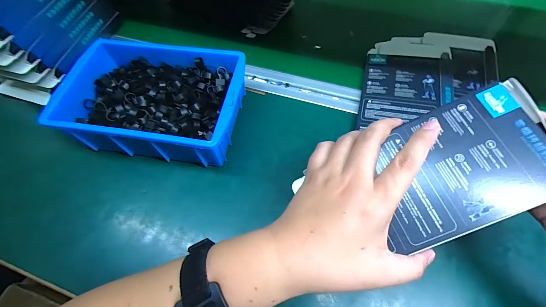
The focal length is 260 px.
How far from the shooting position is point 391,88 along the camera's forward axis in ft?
1.132

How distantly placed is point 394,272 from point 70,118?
0.365 meters

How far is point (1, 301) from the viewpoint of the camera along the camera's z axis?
0.588 m

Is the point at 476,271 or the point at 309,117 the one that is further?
the point at 309,117

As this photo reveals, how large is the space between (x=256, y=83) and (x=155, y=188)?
0.196 m

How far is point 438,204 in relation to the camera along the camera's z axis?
0.201 metres

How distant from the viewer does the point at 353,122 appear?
33.5 cm

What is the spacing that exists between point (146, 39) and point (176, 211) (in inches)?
12.76

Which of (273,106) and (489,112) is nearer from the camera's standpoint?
(489,112)

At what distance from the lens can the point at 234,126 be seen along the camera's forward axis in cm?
34.0

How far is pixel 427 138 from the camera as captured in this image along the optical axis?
188 millimetres

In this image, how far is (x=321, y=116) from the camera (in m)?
0.347

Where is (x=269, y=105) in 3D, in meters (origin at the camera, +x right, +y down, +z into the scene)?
(-0.004, -0.066, 0.360)

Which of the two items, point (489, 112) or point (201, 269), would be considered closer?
point (201, 269)

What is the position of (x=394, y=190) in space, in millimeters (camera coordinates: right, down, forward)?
(82, 25, 176)

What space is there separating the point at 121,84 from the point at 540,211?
450mm

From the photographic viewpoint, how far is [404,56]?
1.221ft

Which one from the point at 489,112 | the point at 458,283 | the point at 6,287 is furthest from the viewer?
the point at 6,287

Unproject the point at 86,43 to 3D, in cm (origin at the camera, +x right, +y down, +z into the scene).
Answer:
(-29.1, -17.2, 40.5)

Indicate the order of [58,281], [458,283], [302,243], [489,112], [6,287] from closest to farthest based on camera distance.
[302,243]
[489,112]
[458,283]
[58,281]
[6,287]

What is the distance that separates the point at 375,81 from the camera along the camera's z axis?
13.92 inches

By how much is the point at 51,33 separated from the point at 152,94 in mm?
189

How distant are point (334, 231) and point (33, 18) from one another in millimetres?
432
